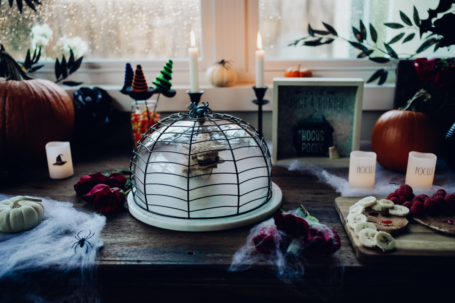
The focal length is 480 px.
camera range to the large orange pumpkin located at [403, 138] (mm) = 1107
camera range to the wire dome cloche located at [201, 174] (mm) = 891
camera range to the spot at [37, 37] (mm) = 1435
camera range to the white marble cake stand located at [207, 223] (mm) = 870
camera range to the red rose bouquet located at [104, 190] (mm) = 962
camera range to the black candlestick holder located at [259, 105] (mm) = 1234
